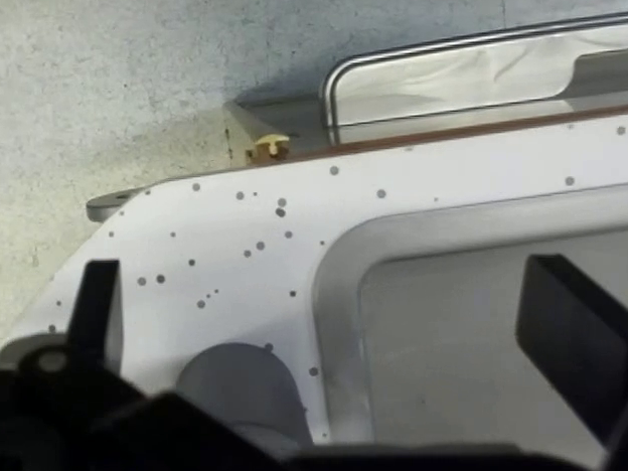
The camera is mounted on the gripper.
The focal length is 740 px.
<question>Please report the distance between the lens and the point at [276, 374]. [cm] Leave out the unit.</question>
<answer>24</answer>
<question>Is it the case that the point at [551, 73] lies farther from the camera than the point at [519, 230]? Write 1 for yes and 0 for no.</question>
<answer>1</answer>
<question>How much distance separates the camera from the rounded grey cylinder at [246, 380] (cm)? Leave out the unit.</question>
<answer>23</answer>
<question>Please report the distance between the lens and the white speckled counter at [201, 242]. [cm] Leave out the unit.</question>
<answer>25</answer>
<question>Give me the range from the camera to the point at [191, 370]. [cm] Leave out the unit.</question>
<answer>24</answer>
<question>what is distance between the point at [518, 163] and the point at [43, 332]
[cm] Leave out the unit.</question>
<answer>17</answer>
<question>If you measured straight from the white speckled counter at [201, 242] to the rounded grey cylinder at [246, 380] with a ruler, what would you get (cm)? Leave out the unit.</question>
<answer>5</answer>
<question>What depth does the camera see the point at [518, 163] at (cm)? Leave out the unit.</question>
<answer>26</answer>
